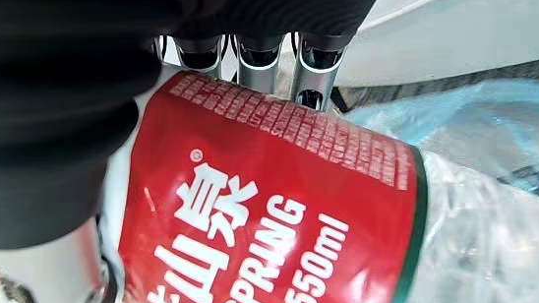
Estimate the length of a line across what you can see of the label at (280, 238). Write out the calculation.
Physical span ~ 7.3 cm
Edge pixels: (128, 191), (411, 280)
Apparent span = sqrt((411 - 128)**2 + (280 - 191)**2) = 297 px
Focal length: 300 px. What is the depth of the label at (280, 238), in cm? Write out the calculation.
Depth = focal length * physical span / apparent span = 300 * 7.3 / 297 = 7.4 cm
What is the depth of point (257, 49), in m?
0.115
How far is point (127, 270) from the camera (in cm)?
8.1
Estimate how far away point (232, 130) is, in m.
0.084
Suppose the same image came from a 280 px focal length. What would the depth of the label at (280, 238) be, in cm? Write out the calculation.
Depth = focal length * physical span / apparent span = 280 * 7.3 / 297 = 6.9 cm
